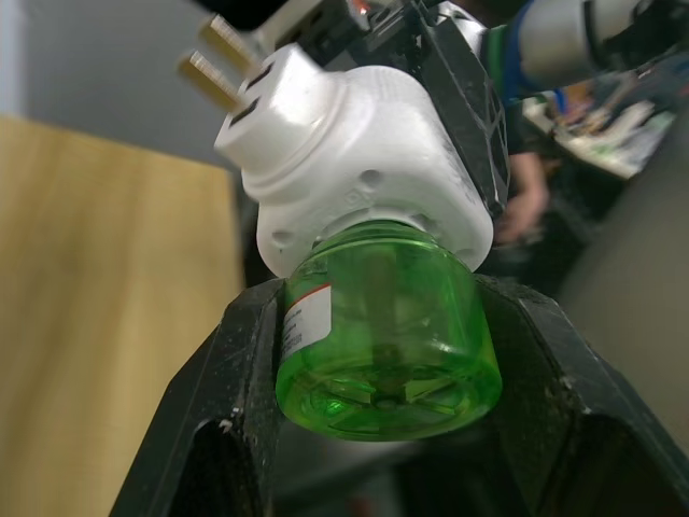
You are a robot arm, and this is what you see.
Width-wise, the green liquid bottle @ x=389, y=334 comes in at 3.6 centimetres.
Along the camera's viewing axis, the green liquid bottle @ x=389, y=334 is 6.7 centimetres out.
